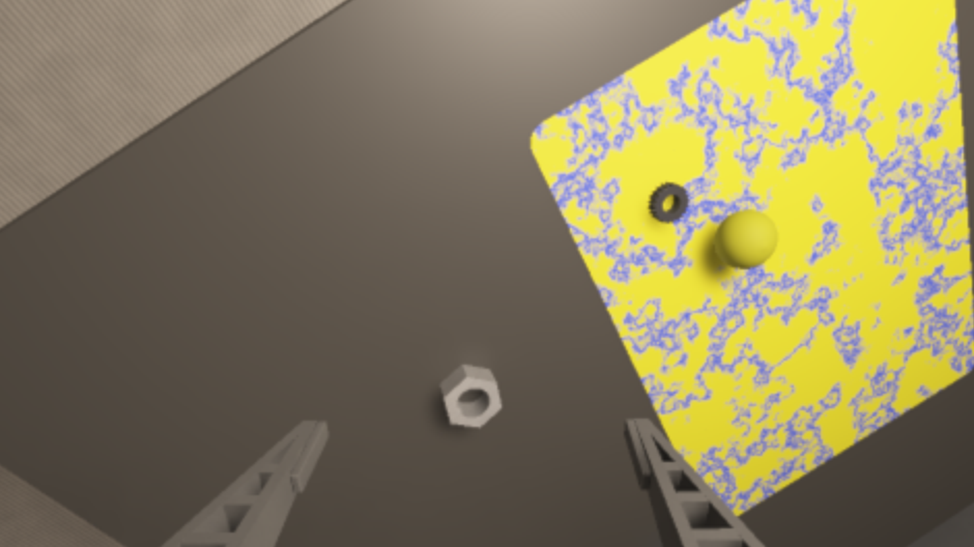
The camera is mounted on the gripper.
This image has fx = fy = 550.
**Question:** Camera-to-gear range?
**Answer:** ~39.4 cm

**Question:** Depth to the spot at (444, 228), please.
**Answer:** ~36.1 cm

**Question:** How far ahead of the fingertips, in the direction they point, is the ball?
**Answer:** ~24.0 cm

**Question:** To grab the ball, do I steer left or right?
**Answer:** right

